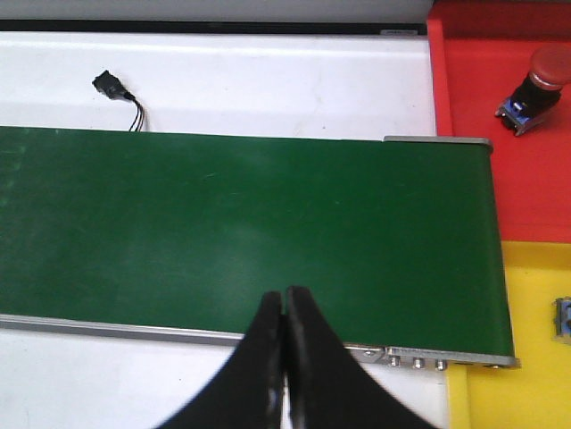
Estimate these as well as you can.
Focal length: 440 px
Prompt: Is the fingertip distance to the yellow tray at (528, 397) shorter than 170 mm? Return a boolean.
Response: false

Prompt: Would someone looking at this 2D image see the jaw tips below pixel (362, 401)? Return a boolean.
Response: false

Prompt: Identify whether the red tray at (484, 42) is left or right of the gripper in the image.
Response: right

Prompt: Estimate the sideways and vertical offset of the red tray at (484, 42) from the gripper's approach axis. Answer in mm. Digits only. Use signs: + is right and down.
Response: [202, -68]

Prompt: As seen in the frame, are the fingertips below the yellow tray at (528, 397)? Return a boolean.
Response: false

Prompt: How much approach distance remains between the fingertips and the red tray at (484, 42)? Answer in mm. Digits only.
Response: 371

